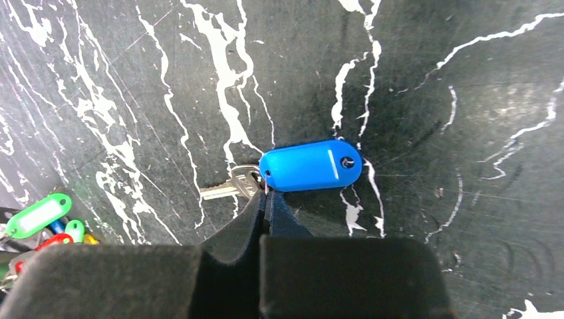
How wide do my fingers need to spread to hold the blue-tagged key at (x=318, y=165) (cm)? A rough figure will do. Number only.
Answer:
2
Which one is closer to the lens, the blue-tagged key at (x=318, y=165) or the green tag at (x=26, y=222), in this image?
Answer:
blue-tagged key
